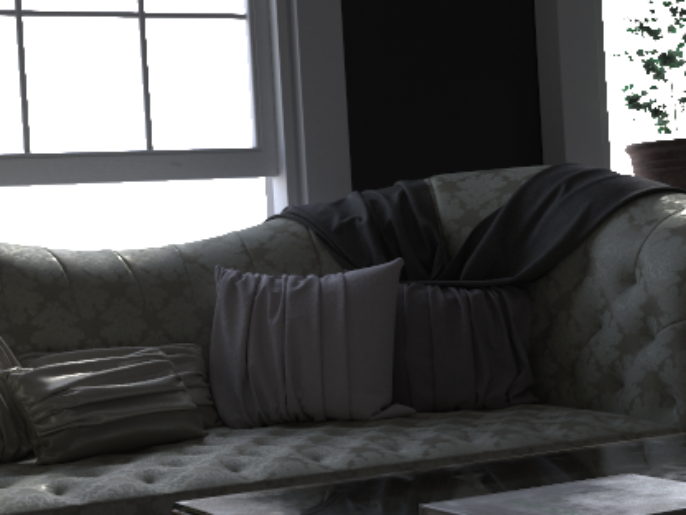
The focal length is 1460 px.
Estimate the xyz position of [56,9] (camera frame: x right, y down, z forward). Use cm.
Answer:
(-92, -80, 468)

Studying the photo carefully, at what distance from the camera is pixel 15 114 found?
181 inches

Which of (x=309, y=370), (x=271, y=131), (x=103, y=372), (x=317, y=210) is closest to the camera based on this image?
(x=103, y=372)

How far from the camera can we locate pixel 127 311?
13.4 ft

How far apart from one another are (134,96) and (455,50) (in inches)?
52.2

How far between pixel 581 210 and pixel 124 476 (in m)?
1.68

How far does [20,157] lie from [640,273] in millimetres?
1932

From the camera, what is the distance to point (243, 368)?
397 cm

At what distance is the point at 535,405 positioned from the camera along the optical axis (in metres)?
4.11

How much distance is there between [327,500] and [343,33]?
3.42 m

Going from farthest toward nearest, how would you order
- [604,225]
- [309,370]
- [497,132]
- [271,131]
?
[497,132] > [271,131] > [604,225] > [309,370]

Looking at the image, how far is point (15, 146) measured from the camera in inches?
181

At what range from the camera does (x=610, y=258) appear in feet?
13.5

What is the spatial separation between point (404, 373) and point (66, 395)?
42.2 inches

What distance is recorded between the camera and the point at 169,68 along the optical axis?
488cm

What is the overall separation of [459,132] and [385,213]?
3.61 ft

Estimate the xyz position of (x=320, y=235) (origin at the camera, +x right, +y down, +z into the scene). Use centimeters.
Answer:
(-7, -7, 442)

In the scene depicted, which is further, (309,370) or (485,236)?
(485,236)

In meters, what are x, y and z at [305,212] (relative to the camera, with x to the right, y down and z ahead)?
(-0.12, -0.14, 4.52)

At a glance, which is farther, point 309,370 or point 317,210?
point 317,210

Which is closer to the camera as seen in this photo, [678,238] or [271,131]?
[678,238]

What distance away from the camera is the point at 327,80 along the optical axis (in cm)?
507

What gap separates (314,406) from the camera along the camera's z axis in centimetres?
392
